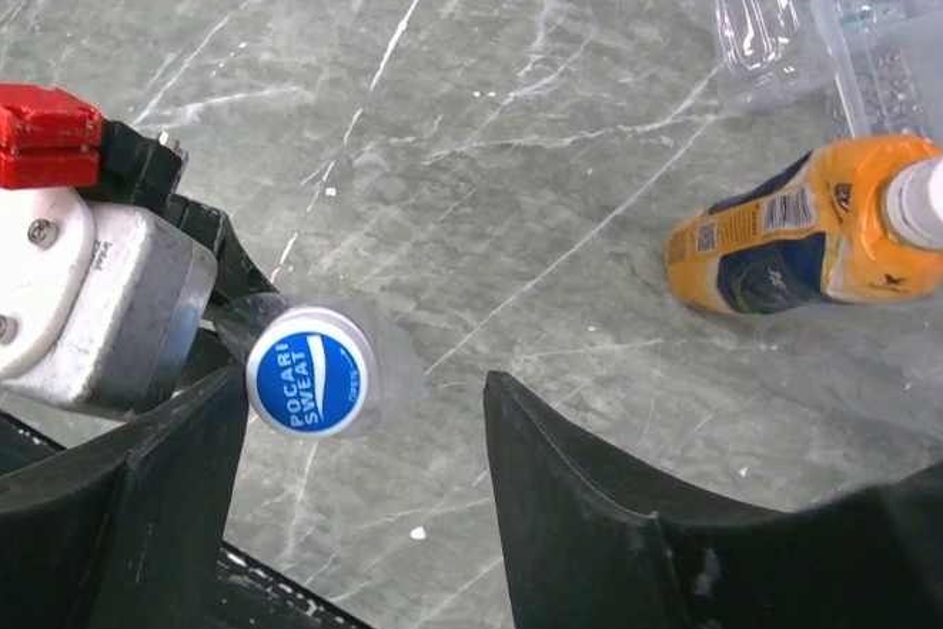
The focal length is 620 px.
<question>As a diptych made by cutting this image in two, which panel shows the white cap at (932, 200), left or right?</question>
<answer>right</answer>
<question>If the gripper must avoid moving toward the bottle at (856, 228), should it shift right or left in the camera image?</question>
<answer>left</answer>
